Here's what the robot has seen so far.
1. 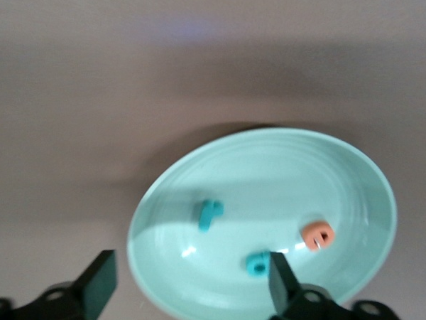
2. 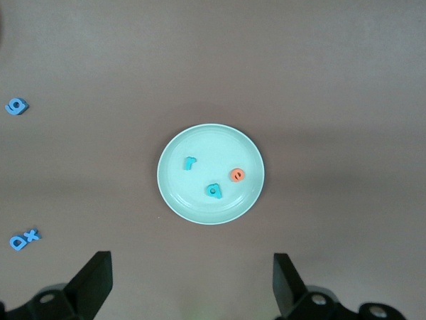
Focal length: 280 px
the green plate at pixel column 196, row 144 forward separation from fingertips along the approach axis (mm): 356
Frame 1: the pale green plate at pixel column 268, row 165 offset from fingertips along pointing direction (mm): 41
